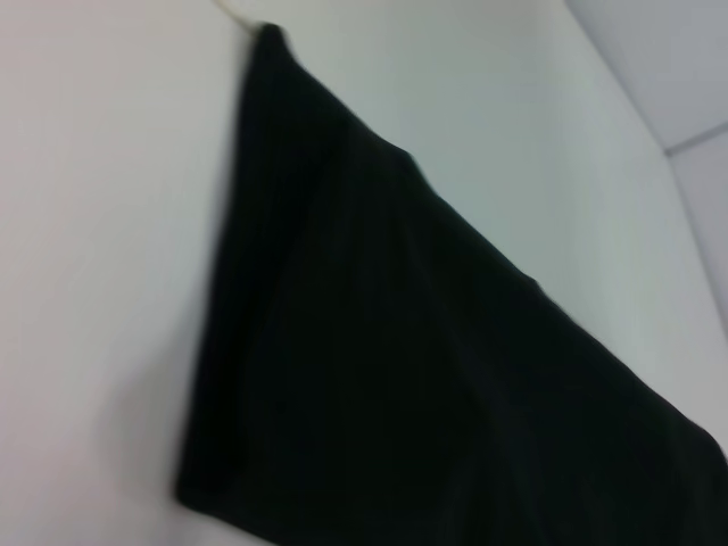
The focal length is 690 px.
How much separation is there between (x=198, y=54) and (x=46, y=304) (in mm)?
138

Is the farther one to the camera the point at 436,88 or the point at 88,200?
the point at 436,88

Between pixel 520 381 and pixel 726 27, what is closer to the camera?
pixel 520 381

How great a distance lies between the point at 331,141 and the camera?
12.73 inches

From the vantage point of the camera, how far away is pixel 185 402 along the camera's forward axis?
215 millimetres

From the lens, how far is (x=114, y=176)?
0.742ft

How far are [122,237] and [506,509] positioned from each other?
221mm

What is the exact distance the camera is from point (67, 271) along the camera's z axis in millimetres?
200

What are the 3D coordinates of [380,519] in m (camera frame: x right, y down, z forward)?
(0.009, 0.089, 0.256)

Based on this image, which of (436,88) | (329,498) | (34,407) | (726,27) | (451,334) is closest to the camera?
(34,407)

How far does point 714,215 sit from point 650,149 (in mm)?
149

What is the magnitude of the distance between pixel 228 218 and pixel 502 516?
0.190 metres

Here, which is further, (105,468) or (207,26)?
(207,26)

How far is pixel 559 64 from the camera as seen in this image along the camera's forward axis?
0.770 m

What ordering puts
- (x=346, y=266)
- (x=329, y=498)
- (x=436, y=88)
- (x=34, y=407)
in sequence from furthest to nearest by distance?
(x=436, y=88)
(x=346, y=266)
(x=329, y=498)
(x=34, y=407)

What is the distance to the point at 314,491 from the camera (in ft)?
0.765

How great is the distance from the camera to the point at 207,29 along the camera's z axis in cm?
29.6

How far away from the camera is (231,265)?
24.9cm

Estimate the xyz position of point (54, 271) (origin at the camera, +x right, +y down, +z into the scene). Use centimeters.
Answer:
(-8.5, -0.2, 19.6)

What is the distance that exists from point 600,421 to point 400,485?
24.1 centimetres

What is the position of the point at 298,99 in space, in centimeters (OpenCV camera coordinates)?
(-2.6, -8.1, 31.6)

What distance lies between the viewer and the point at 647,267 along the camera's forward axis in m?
0.757

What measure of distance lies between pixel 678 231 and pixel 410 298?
0.780 meters
